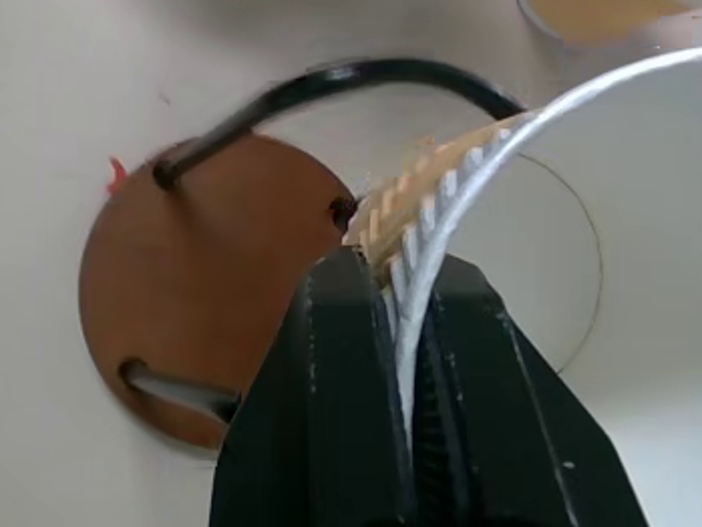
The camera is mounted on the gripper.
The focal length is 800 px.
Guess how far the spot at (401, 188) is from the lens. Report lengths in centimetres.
I'd estimate 9.2 cm.
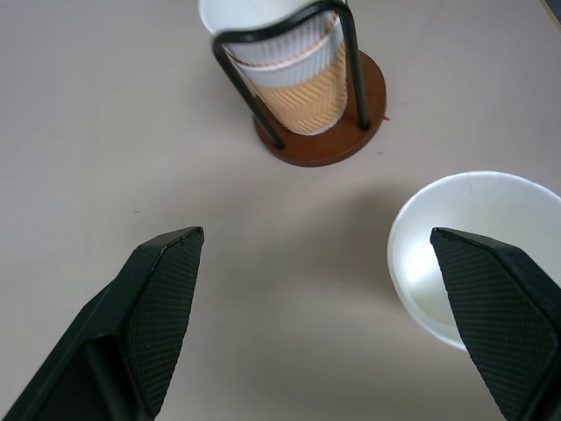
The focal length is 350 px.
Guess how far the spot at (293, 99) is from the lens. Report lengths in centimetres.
I'd estimate 20.5 cm.
